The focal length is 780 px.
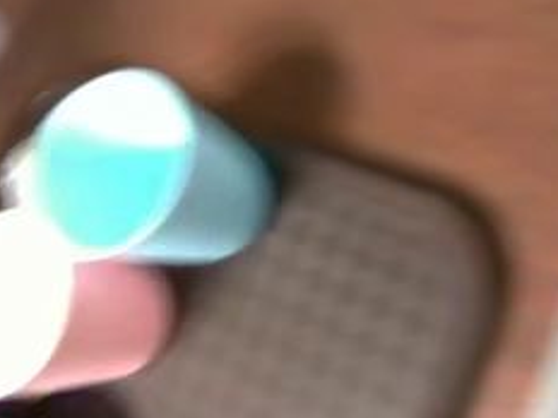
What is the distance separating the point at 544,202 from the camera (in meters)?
0.326

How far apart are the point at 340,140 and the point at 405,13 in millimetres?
71

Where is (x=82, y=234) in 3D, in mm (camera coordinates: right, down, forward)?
(-78, 10, 343)

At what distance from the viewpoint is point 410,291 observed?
0.345m

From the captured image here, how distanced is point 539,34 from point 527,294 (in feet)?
0.392

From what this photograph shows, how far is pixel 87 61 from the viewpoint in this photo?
0.476 metres

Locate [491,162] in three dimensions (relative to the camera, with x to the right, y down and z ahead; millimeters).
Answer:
(96, -21, 342)

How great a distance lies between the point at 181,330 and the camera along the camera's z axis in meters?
0.401

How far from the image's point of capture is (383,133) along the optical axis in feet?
1.220

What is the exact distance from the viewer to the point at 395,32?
0.380 m

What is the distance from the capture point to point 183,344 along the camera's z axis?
15.69 inches

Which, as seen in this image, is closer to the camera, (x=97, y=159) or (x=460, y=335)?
(x=460, y=335)

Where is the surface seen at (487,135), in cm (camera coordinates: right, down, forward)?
(9.5, -3.4, 34.5)

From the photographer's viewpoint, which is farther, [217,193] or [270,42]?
[270,42]

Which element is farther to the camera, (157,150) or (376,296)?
(157,150)

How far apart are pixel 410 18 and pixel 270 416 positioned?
20.2cm

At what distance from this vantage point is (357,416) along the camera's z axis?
0.345m

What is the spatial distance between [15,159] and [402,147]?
9.19 inches

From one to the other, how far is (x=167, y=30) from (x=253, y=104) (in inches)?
3.05

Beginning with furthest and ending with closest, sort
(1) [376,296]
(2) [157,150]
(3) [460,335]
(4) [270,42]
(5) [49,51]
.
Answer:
(5) [49,51]
(4) [270,42]
(2) [157,150]
(1) [376,296]
(3) [460,335]

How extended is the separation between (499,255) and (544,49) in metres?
0.097

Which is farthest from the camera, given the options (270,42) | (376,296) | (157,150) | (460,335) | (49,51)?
(49,51)

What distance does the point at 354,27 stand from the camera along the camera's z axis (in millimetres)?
393
